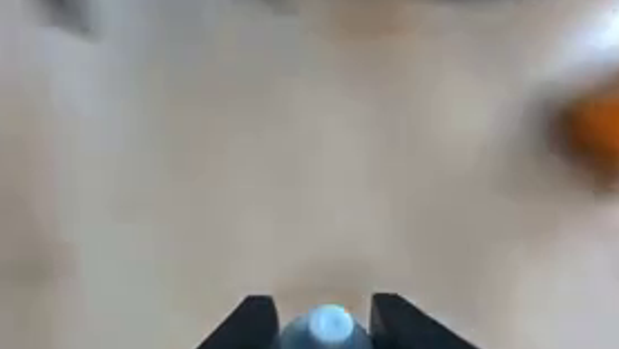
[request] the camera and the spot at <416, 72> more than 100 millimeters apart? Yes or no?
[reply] Yes
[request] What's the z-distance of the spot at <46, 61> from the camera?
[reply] 219 millimeters
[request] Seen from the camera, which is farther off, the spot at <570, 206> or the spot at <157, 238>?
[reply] The spot at <570, 206>
